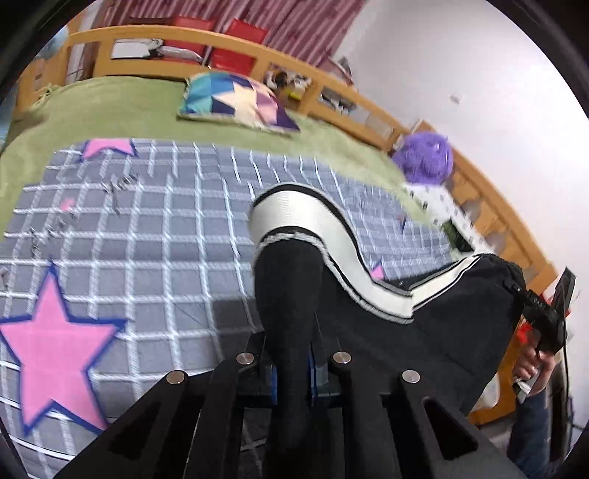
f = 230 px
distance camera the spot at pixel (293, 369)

Around 0.078 metres.

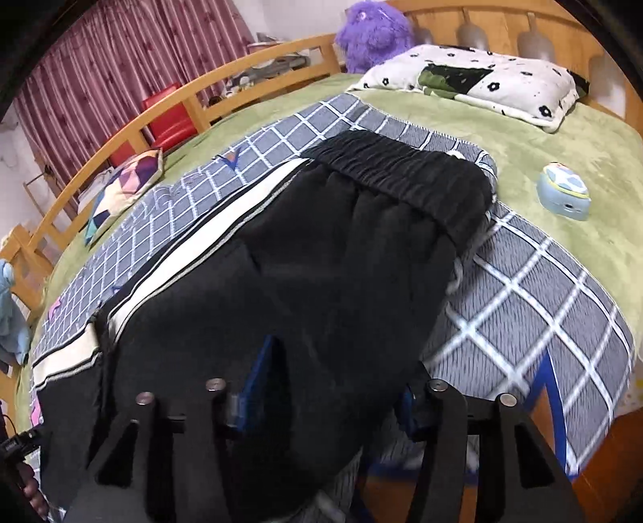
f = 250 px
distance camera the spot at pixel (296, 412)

Around 0.096 metres.

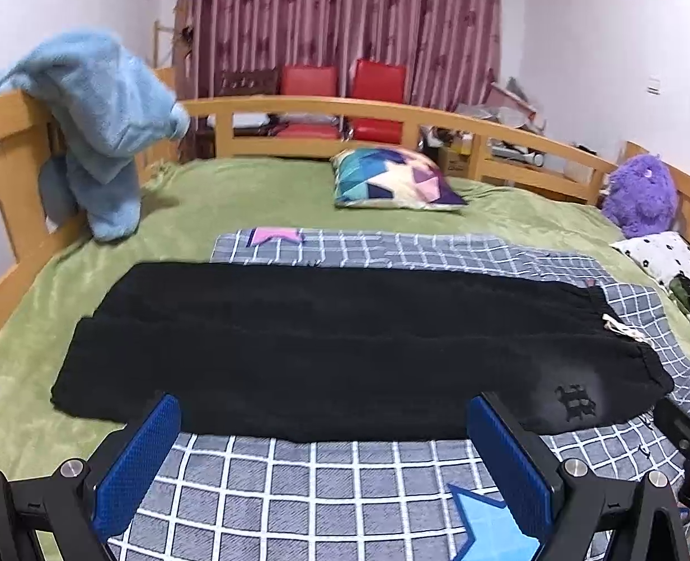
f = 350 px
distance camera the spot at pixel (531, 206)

Around 1.095 metres.

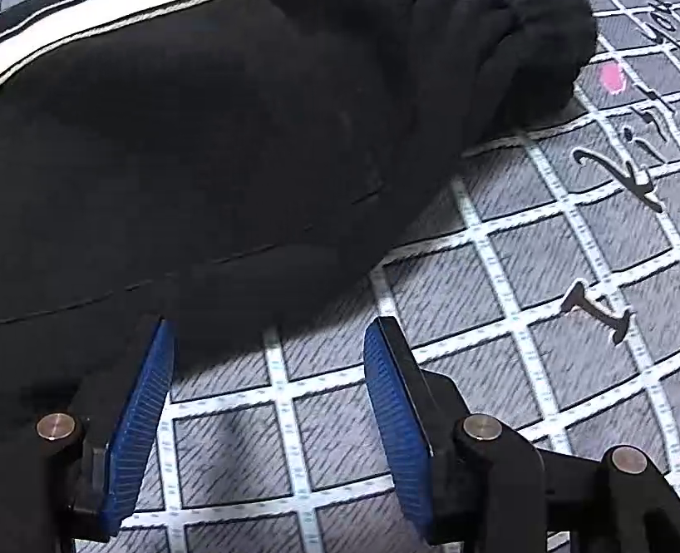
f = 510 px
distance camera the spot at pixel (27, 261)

Around 0.179 metres.

